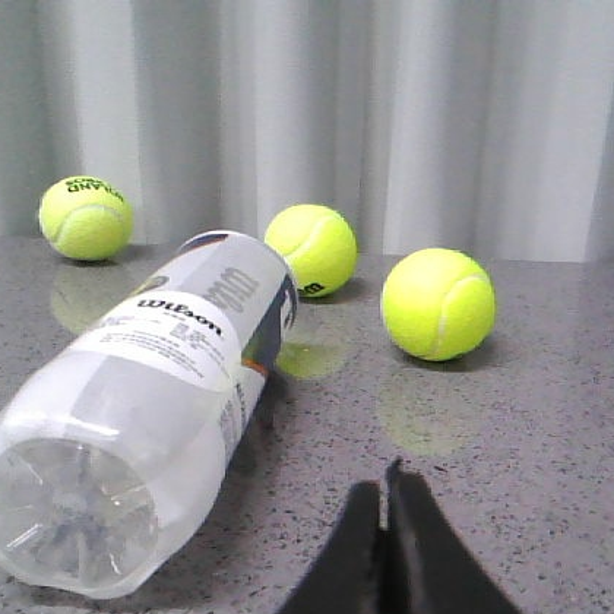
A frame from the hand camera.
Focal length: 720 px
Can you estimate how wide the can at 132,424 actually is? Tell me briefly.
7.3 centimeters wide.
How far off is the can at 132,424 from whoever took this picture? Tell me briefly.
The depth is 21.9 centimeters.
